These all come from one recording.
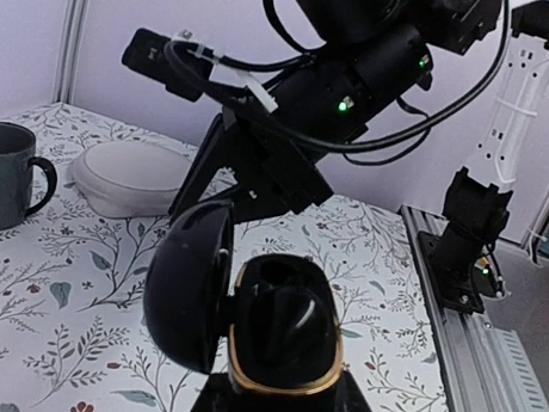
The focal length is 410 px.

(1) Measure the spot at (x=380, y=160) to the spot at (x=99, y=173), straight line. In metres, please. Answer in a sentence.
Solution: The actual distance between the spot at (x=380, y=160) and the spot at (x=99, y=173) is close to 0.475 meters.
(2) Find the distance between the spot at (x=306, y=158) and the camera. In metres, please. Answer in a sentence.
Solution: The camera sees the spot at (x=306, y=158) at a depth of 0.238 meters.
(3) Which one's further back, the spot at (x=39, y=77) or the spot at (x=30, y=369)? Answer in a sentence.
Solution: Comparing how far the spot at (x=39, y=77) and the spot at (x=30, y=369) are from the camera, the farther is the spot at (x=39, y=77).
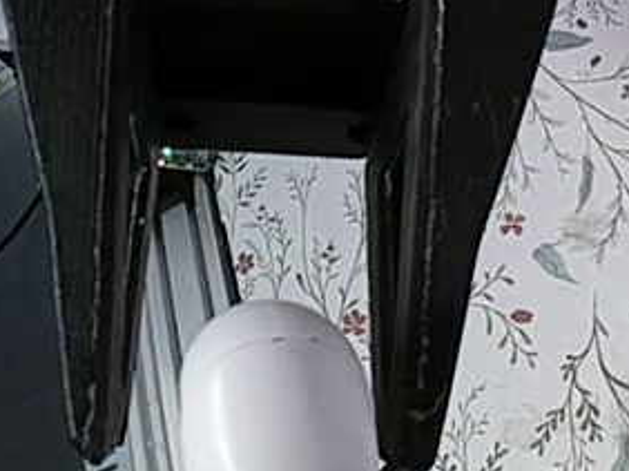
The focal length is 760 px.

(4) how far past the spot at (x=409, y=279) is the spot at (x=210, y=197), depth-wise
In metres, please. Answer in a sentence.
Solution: The spot at (x=210, y=197) is farther from the camera than the spot at (x=409, y=279) by 0.417 meters.
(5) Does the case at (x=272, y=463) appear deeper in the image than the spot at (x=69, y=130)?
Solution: no
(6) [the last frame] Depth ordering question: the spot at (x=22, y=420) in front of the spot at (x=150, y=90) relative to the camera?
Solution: no
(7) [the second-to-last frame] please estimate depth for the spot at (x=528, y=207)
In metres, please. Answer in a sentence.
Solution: Along the camera's viewing axis, the spot at (x=528, y=207) is 0.702 meters out.
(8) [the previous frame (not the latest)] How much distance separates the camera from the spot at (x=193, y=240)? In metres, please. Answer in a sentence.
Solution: Along the camera's viewing axis, the spot at (x=193, y=240) is 0.086 meters out.
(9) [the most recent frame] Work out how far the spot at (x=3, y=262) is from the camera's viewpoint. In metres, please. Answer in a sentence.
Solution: The depth at the spot at (x=3, y=262) is 0.606 meters.
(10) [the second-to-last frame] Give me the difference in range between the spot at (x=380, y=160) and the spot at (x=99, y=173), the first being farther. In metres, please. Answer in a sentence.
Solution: The depth gap between the spot at (x=99, y=173) and the farther spot at (x=380, y=160) is 0.247 meters.
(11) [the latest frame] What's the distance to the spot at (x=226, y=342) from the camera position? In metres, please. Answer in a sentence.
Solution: In camera coordinates, the spot at (x=226, y=342) has a depth of 0.088 meters.
